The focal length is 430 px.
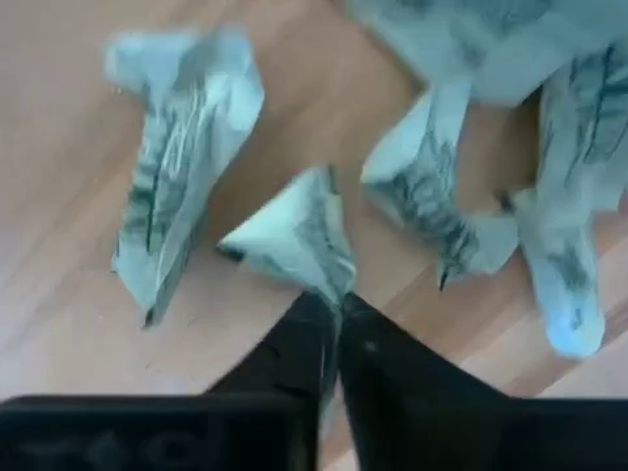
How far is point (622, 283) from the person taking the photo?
0.146 metres

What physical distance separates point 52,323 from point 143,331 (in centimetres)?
2.0

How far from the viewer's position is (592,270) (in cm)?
11.1

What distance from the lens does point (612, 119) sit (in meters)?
0.093

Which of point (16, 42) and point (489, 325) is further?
point (489, 325)

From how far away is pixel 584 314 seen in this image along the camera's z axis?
0.387 feet

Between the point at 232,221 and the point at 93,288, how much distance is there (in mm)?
36

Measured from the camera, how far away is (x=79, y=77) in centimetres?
7.5

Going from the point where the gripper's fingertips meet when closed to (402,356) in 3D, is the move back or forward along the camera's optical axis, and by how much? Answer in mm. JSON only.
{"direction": "back", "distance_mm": 38}

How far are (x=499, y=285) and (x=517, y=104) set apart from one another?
0.058 meters

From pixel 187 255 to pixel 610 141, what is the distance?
9.7 cm

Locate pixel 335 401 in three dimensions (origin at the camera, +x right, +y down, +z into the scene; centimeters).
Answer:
(0.7, 5.4, 13.7)

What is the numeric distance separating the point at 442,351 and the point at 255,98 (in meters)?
0.104

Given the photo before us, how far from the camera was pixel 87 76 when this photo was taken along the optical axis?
0.075 metres

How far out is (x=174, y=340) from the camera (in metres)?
0.108

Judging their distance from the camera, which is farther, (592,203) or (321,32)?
(592,203)

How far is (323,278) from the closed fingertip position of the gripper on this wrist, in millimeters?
16

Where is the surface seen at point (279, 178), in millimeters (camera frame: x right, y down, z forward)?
(-8, -13, 95)

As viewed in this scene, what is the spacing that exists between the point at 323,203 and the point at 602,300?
0.112 meters

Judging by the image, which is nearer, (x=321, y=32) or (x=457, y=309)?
(x=321, y=32)

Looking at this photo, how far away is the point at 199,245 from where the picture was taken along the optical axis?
9.7 centimetres

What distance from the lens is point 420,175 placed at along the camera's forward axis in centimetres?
8.6

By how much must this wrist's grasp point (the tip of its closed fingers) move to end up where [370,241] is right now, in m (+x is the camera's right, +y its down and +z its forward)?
(0.009, -0.019, 0.000)

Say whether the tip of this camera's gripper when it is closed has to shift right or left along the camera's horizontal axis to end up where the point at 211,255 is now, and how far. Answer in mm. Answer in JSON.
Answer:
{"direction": "left", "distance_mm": 29}

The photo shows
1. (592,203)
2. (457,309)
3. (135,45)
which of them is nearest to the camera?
(135,45)

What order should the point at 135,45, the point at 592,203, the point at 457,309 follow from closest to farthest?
the point at 135,45
the point at 592,203
the point at 457,309

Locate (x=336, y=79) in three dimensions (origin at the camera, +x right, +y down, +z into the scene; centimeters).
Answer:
(0.5, -3.2, 8.8)
